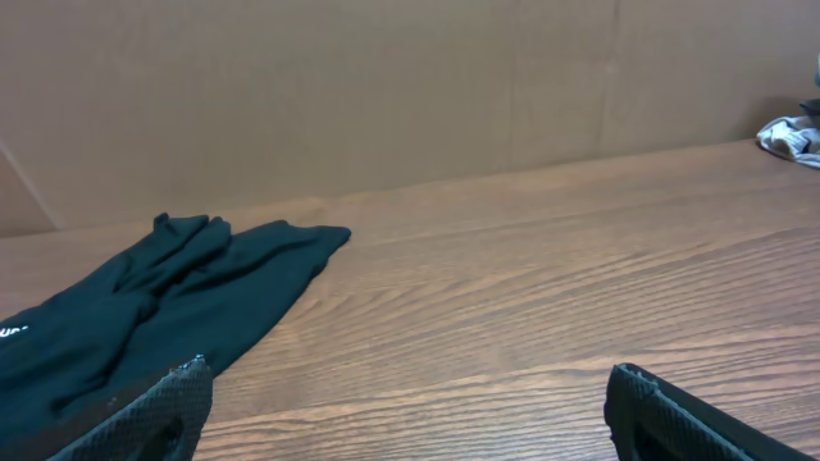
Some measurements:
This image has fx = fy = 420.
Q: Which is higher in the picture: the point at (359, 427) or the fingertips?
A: the fingertips
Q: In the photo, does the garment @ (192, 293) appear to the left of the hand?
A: yes
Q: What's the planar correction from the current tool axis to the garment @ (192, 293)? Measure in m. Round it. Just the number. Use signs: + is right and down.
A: (-0.21, 0.16)
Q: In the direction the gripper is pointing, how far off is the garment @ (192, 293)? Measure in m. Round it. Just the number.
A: 0.27
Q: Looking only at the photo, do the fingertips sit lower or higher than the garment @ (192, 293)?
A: lower
